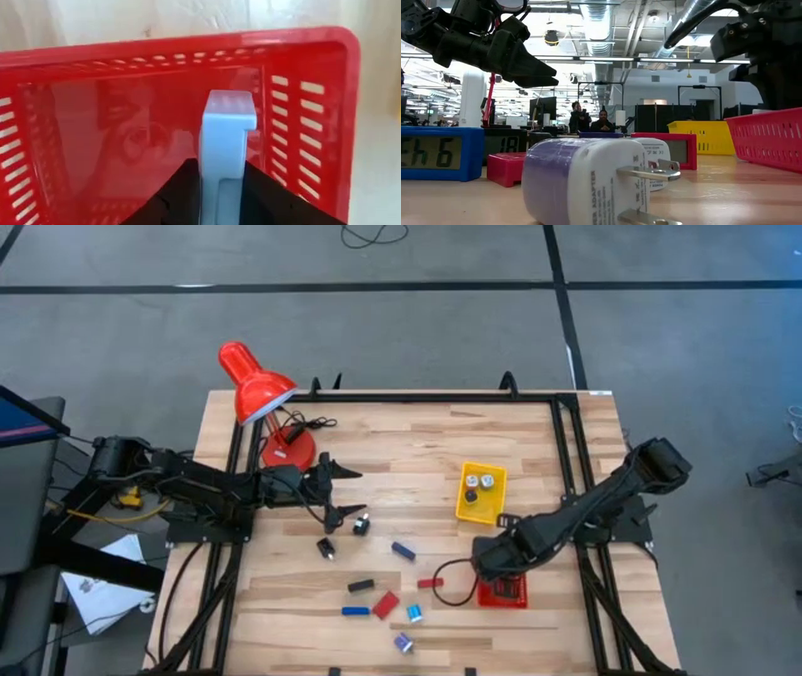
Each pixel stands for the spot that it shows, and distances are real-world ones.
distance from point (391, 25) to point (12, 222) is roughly 8.2 in
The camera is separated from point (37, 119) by 5.8 in.
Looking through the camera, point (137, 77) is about 5.7 in away.
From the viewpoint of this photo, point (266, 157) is 6.2 in away.
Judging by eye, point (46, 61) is 3.5 in from the camera.
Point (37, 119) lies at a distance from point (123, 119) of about 1.8 in.
